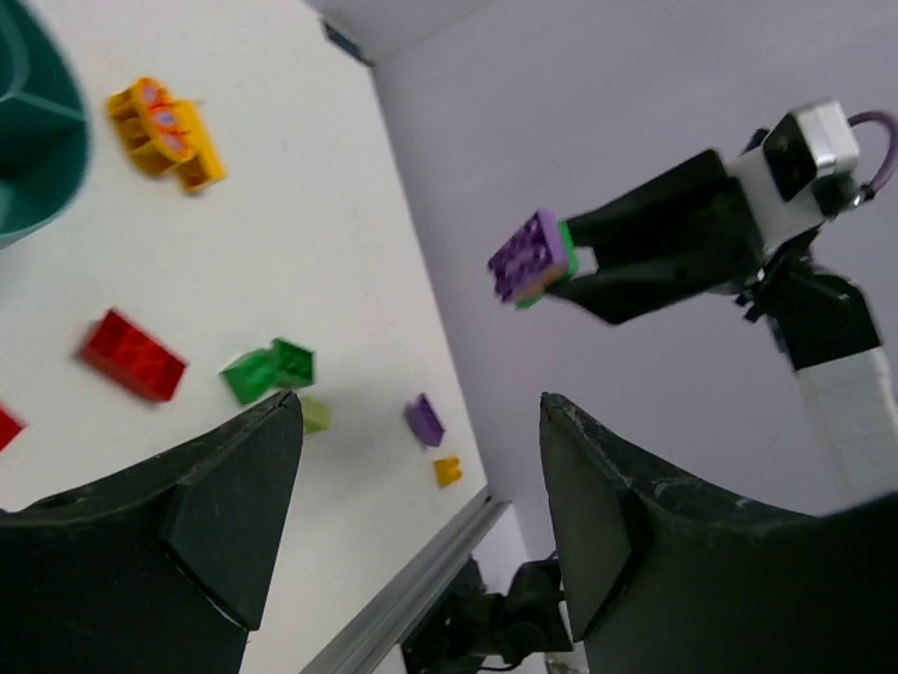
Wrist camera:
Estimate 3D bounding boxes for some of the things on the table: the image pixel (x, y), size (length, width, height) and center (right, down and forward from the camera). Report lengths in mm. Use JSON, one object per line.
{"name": "red toy block", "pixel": [117, 348], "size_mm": [60, 30, 20], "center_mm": [-205, 16, 346]}

